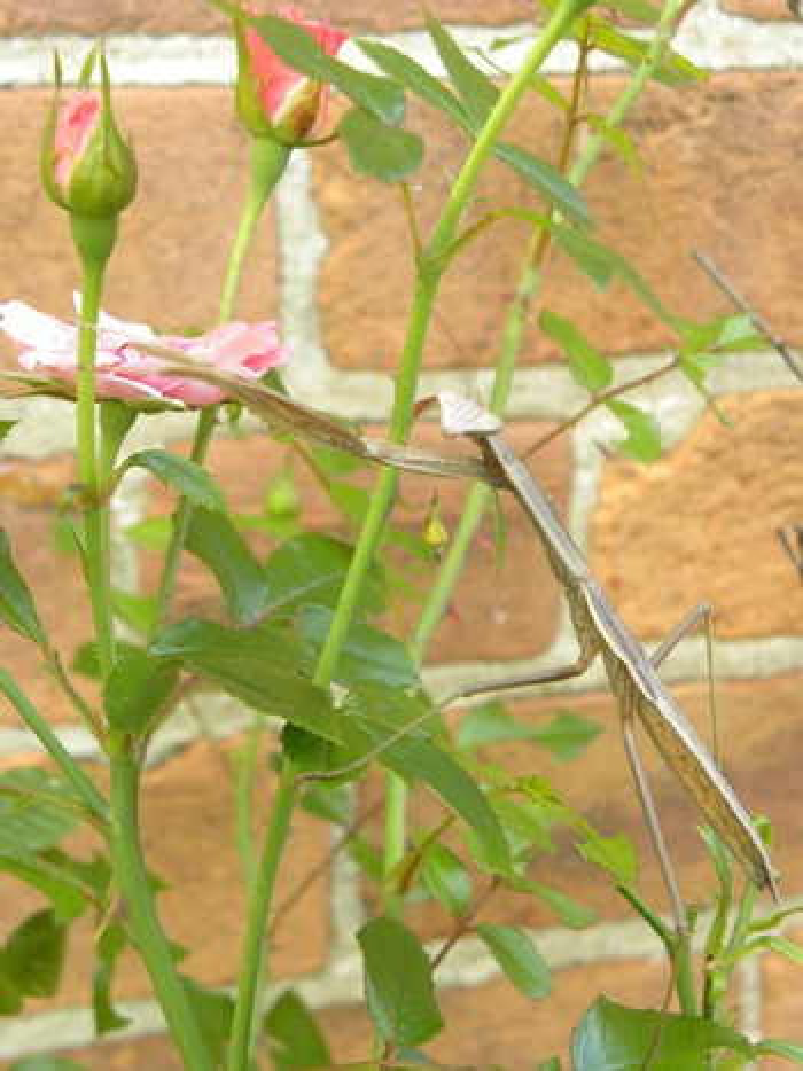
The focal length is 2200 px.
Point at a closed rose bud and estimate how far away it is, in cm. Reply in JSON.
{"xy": [88, 150], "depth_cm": 30.0}
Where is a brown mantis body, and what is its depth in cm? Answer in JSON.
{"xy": [579, 599], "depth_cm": 34.9}
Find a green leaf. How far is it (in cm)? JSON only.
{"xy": [253, 668], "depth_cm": 29.8}
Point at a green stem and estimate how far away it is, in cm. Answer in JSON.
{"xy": [230, 290], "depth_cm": 33.7}
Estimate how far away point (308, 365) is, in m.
0.51
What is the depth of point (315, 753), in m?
0.32
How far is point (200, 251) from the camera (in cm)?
49.9
